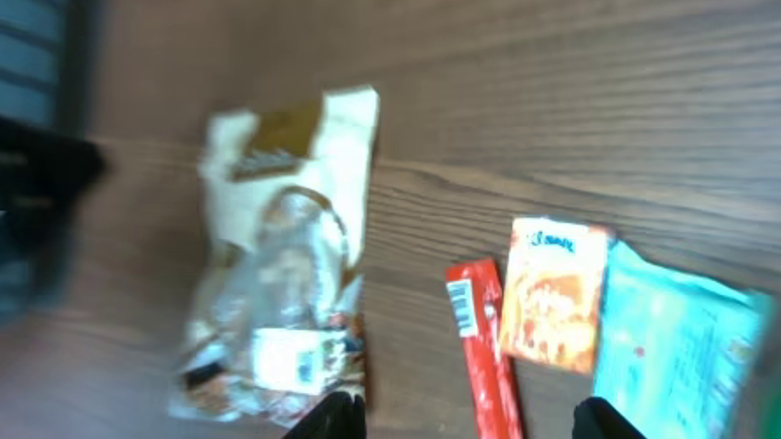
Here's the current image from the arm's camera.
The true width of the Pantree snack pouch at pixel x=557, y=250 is 5.3 centimetres.
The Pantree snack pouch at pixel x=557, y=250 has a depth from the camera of 30.9 centimetres.
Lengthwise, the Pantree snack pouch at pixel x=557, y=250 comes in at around 8.1 centimetres.
